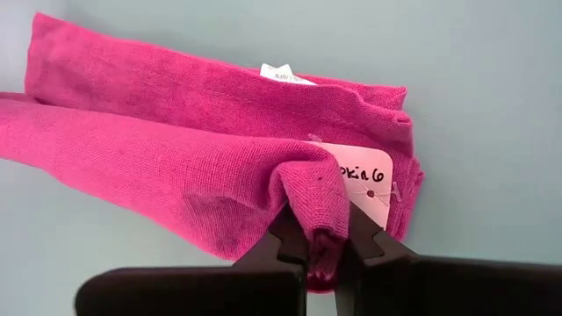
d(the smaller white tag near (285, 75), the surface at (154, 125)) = 2.4 inches
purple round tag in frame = 0
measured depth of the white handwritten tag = 4.1 inches
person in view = 0
